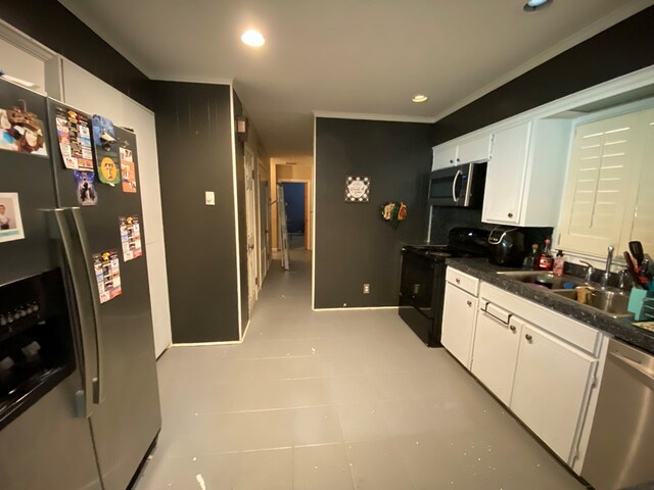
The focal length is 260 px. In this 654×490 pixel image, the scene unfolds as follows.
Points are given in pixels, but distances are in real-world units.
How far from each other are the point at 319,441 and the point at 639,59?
2840 mm

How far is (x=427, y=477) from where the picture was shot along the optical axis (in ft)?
4.66

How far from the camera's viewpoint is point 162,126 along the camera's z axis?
7.61ft

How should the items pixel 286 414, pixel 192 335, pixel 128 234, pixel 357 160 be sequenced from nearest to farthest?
pixel 128 234
pixel 286 414
pixel 192 335
pixel 357 160

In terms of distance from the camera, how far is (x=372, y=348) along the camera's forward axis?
2.66 m

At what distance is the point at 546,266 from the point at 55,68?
3.38 meters

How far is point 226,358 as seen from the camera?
2441 mm

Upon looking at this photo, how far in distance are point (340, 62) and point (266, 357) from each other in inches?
103

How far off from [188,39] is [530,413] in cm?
329

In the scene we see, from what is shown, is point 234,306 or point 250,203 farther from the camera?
point 250,203

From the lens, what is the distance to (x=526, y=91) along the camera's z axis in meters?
2.05

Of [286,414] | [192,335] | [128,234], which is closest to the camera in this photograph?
[128,234]

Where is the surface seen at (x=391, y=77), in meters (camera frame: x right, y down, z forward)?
(0.56, -1.44, 2.24)

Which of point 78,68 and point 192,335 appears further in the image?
point 192,335

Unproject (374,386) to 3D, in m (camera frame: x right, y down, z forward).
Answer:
(0.39, 1.15, 2.12)

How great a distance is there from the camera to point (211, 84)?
2.32 m

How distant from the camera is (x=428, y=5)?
1412mm

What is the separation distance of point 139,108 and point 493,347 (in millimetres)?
3287

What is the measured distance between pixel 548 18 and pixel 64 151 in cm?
248

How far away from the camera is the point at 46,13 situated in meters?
1.30

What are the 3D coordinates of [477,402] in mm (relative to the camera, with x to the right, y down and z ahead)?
(1138, 1192, 1969)

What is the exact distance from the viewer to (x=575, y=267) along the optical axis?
1.94 metres

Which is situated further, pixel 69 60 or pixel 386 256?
pixel 386 256
